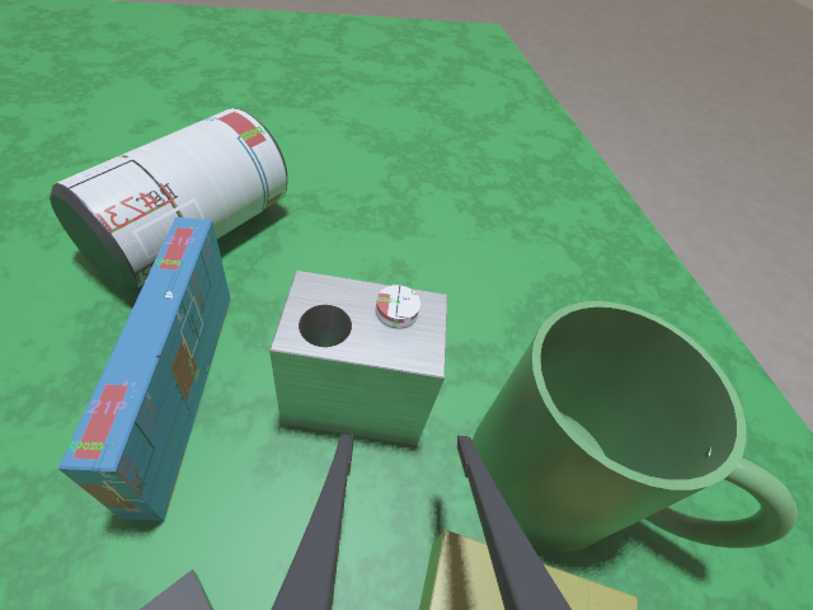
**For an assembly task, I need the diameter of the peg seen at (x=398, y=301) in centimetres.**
1.8

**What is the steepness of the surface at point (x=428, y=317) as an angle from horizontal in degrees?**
0

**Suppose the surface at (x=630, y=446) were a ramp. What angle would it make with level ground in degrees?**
90

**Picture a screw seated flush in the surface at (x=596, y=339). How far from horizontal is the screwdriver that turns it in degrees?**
0

